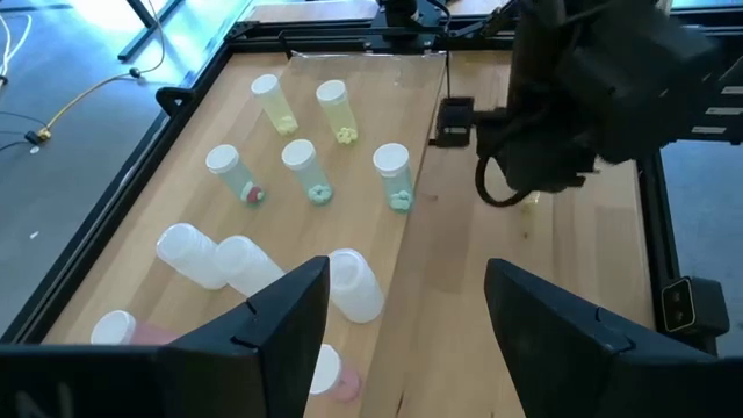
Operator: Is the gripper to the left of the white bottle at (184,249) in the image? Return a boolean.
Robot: false
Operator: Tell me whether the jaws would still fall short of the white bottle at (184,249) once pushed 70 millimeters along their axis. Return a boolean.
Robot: true
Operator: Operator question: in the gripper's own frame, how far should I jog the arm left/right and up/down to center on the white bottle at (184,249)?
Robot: 149 millimeters left, then 61 millimeters down
